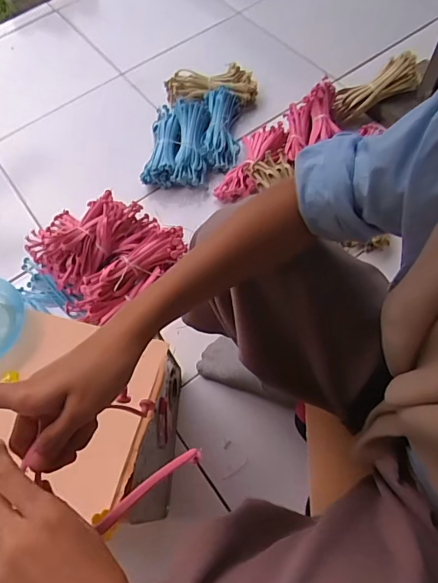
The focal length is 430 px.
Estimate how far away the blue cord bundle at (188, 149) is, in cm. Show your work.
Opposite edges: (192, 99), (189, 187)
True size ≈ 19.4 cm
Size in the image = √((192 - 189)² + (187 - 99)²) = 88 px
Depth = focal length × true size / size in the image = 430 × 19.4 / 88 = 94.8 cm
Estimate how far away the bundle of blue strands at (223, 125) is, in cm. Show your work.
Opposite edges: (222, 87), (222, 173)
True size ≈ 19.6 cm
Size in the image = 173 - 87 = 86 px
Depth = focal length × true size / size in the image = 430 × 19.6 / 86 = 98.0 cm
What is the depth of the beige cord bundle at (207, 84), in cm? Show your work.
Opposite edges: (164, 83), (257, 85)
True size ≈ 22.3 cm
Size in the image = √((257 - 164)² + (85 - 83)²) = 93 px
Depth = focal length × true size / size in the image = 430 × 22.3 / 93 = 103.1 cm
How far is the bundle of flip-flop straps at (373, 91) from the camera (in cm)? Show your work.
Opposite edges: (332, 109), (419, 65)
True size ≈ 21.3 cm
Size in the image = √((419 - 332)² + (109 - 65)²) = 97 px
Depth = focal length × true size / size in the image = 430 × 21.3 / 97 = 94.4 cm
